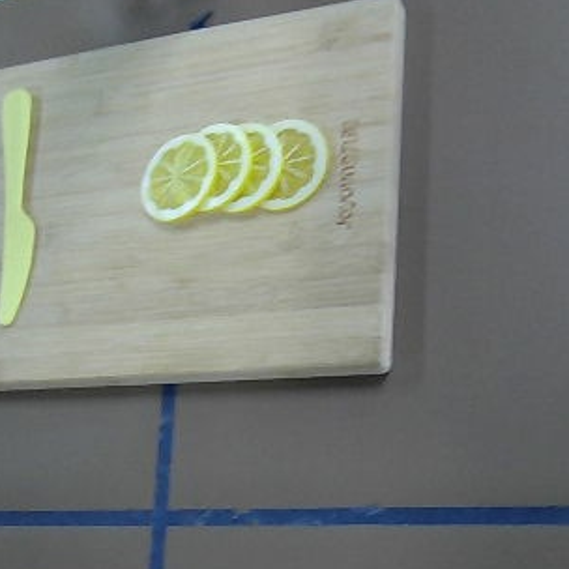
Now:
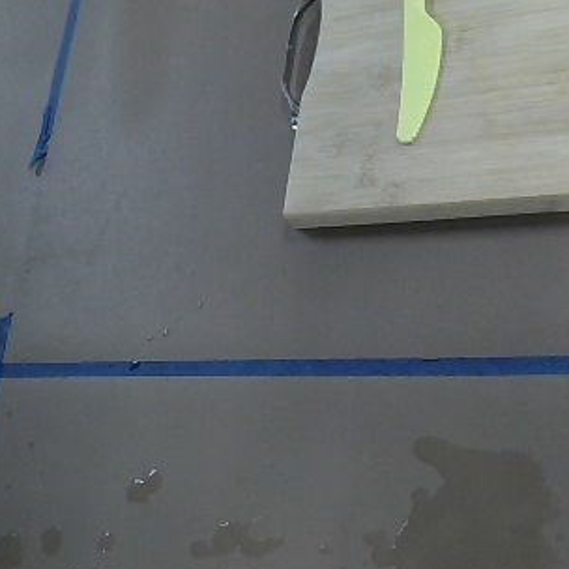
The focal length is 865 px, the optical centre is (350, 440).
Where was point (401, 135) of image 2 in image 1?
[1, 319]
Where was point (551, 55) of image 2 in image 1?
[113, 253]
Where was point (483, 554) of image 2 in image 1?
out of view
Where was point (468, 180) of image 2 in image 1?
[50, 361]
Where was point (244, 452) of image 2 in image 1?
out of view
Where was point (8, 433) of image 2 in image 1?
out of view
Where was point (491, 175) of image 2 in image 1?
[66, 357]
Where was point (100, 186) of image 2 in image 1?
out of view
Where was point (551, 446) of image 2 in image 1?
out of view
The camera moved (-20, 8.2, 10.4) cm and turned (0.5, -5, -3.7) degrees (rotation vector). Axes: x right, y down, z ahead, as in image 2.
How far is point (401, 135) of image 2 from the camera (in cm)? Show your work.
In image 1: (1, 319)
Lens distortion: small
Corrected for the turn = (1, 319) rotated by (-0.5, 5, 3.7) degrees = (94, 311)
Shift in x = 94 - 401 = -307 px
Pixels from centre = 94 - 350 = -256 px
Depth = (focal length · move right - pixels from centre · move ahead) / shift = (865 · (-20) - (-256) · 10.4) / (-307) = (-17300 - (-2662.4)) / (-307) = -14637.6 / (-307) = 47.7 cm
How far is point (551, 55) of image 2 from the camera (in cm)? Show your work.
In image 1: (113, 253)
Lens distortion: small
Corrected for the turn = (113, 253) rotated by (-0.5, 5, 3.7) degrees = (205, 252)
Shift in x = 205 - 551 = -346 px
Pixels from centre = 205 - 350 = -145 px
Depth = (focal length · move right - pixels from centre · move ahead) / shift = (865 · (-20) - (-145) · 10.4) / (-346) = (-17300 - (-1508)) / (-346) = -15792 / (-346) = 45.6 cm
